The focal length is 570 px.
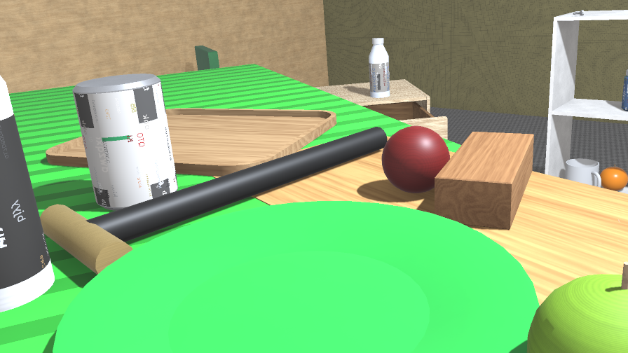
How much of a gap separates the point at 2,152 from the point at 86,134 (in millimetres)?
151

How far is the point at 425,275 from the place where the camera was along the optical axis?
0.337 meters

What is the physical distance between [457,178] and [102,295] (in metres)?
0.247

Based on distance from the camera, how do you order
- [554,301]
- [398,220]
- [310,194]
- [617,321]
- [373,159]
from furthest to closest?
[373,159] > [310,194] > [398,220] > [554,301] > [617,321]

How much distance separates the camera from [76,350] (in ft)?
0.893

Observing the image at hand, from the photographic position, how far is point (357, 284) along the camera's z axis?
13.28 inches

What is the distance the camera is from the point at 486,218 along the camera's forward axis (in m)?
0.406

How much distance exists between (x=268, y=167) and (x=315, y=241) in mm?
133

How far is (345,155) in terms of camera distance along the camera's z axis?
1.850 ft

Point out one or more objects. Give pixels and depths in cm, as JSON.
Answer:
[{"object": "can", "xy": [125, 139], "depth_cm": 47.6}, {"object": "block", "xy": [485, 179], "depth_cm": 40.0}, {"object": "ball", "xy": [414, 158], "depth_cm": 45.1}, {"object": "hammer", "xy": [193, 200], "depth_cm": 45.4}]

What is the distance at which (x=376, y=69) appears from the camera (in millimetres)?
1475

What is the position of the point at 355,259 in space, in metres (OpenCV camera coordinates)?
(0.027, 0.054, 0.368)

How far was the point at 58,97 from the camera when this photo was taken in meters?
1.142

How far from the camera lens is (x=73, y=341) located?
0.914 ft

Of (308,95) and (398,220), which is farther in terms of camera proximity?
(308,95)

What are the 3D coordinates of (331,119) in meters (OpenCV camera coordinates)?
(0.023, -0.073, 0.724)

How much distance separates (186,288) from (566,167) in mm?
1598

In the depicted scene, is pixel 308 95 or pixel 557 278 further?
pixel 308 95
